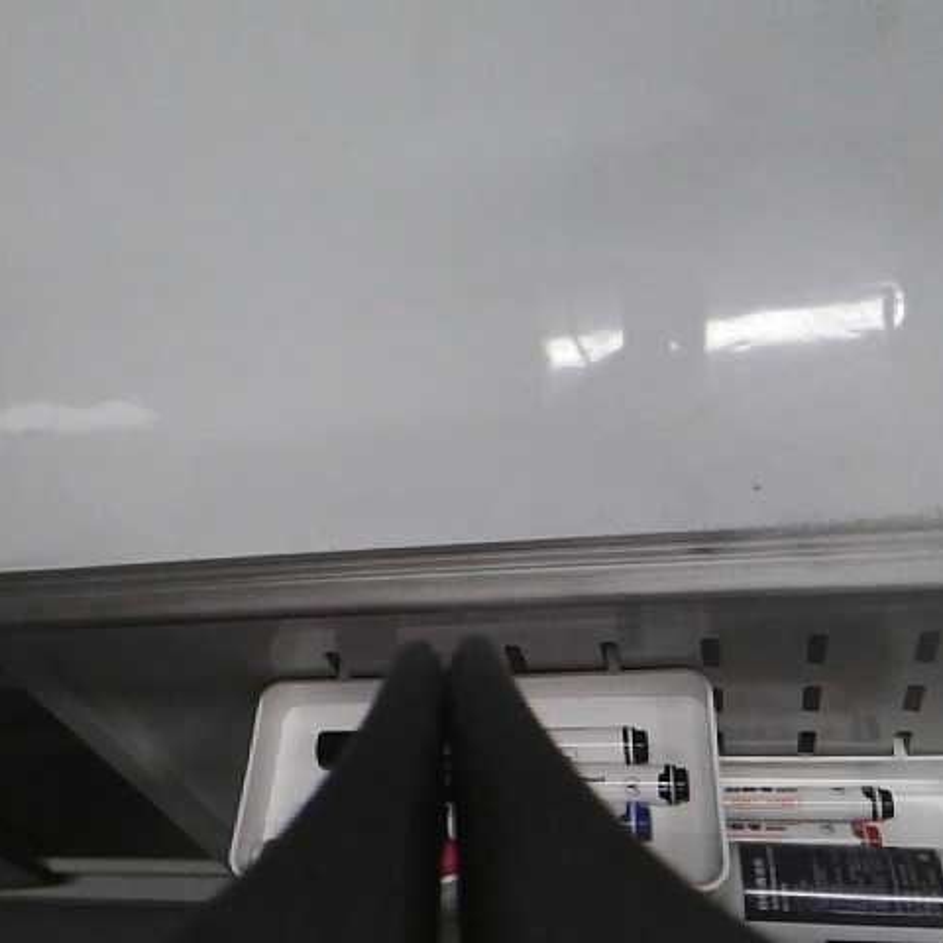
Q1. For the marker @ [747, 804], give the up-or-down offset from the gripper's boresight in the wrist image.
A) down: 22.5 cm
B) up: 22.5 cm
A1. A) down: 22.5 cm

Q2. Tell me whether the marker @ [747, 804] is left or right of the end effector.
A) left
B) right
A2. B) right

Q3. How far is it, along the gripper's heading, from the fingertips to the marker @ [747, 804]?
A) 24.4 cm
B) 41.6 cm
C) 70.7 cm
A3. A) 24.4 cm

